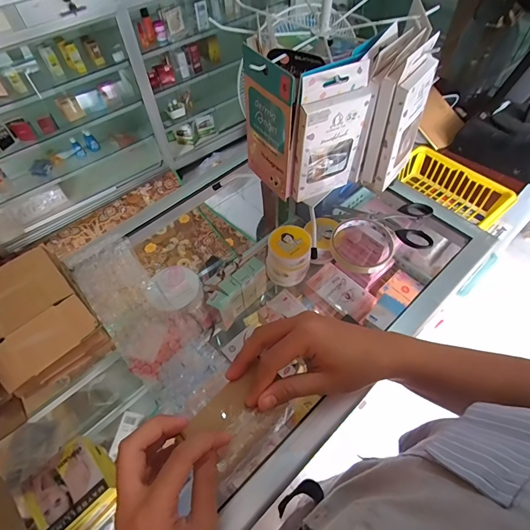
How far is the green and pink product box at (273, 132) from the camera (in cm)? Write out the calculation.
Opposite edges: (271, 61), (278, 196)
Actual span across the view: about 14.3 cm
Span in the image = sqrt((278 - 271)^2 + (196 - 61)^2) = 135 px
Focal length: about 350 px
Distance from the camera = focal length * actual span / span in the image = 350 * 14.3 / 135 = 37.1 cm
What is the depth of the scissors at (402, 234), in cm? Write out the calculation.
Opposite edges: (337, 214), (432, 214)
Actual span across the view: about 13.9 cm
Span in the image = 432 - 337 = 95 px
Distance from the camera = focal length * actual span / span in the image = 350 * 13.9 / 95 = 51.2 cm
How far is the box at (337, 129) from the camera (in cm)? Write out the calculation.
Opposite edges: (366, 56), (298, 202)
Actual span across the view: about 16.4 cm
Span in the image = sqrt((366 - 298)^2 + (202 - 56)^2) = 161 px
Distance from the camera = focal length * actual span / span in the image = 350 * 16.4 / 161 = 35.7 cm
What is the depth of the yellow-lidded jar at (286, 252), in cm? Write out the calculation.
Opposite edges: (288, 224), (288, 287)
Actual span across the view: about 12.5 cm
Span in the image = 287 - 224 = 63 px
Distance from the camera = focal length * actual span / span in the image = 350 * 12.5 / 63 = 69.4 cm
